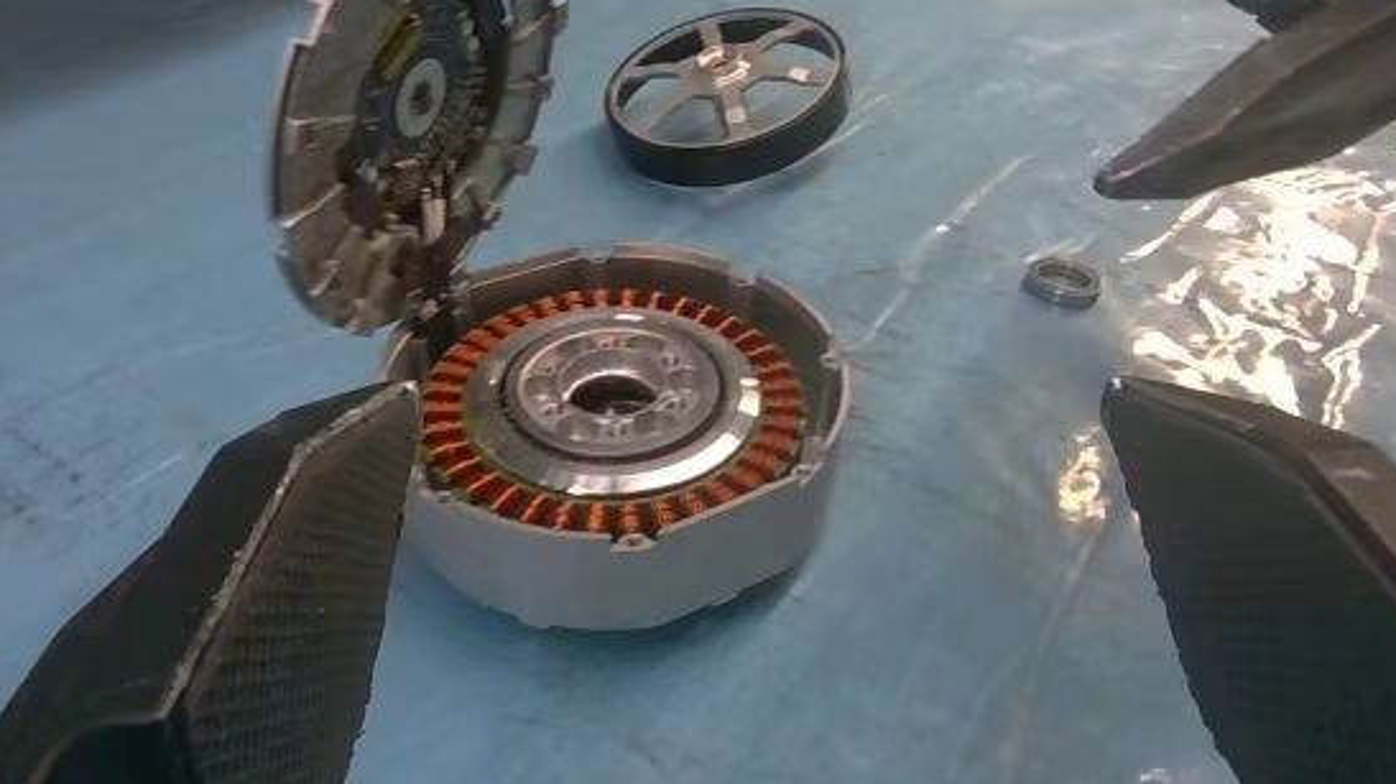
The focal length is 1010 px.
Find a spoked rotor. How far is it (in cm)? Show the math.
Position in the image: (726, 93)
Edge pixels: (613, 136), (845, 59)
Size in the image = √((845 − 613)² + (136 − 59)²) = 244 px
Real size ≈ 8.0 cm
Distance = focal length × real size ÷ size in the image = 1010 × 8.0 ÷ 244 = 33.1 cm
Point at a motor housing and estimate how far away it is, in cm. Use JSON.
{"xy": [613, 432], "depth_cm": 18.9}
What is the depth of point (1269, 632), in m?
0.08
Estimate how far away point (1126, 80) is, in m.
0.39
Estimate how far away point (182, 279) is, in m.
0.29
